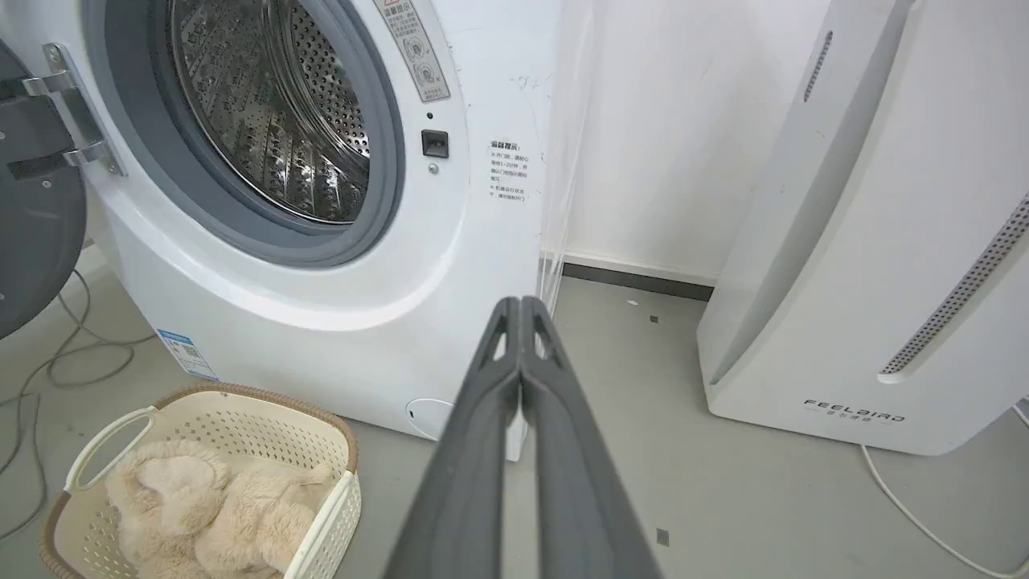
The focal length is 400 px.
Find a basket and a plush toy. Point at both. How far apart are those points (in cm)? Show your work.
Basket: pixel (248, 420), depth ≈ 54.5 cm
Plush toy: pixel (166, 483), depth ≈ 42.5 cm
Difference in the image plane ≈ 3.7 cm
Depth difference = 54.5 - 42.5 = 12.0 cm
Total distance = √(difference in the image plane² + depth difference²) = √(3.7² + 12.0²) = 12.6 cm
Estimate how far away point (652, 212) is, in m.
0.834
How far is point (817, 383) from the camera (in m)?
0.562
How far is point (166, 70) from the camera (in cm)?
43.1
